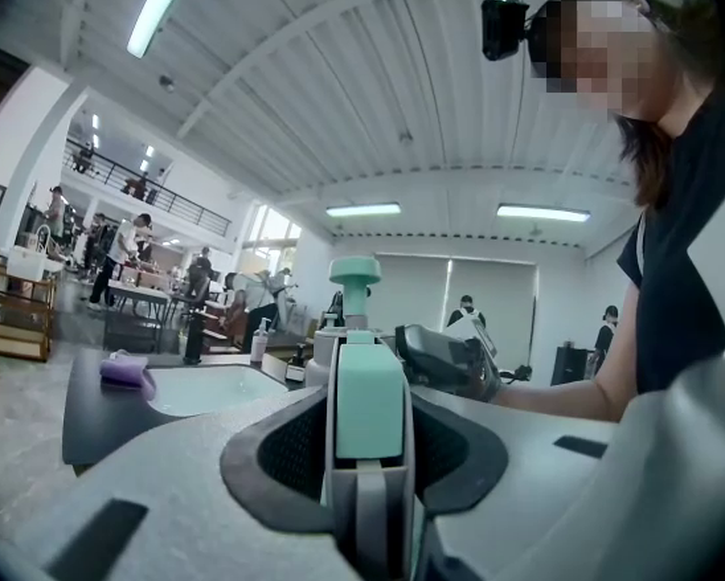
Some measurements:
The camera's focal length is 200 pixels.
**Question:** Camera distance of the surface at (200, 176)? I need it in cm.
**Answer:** approx. 531.1 cm

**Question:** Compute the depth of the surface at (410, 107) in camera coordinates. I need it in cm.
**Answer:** approx. 143.9 cm

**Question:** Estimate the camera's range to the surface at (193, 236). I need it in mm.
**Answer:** approx. 5378 mm

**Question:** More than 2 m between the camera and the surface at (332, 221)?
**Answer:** yep

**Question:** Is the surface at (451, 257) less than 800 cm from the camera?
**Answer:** yep

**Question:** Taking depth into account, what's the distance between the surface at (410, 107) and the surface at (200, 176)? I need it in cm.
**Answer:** approx. 769.8 cm

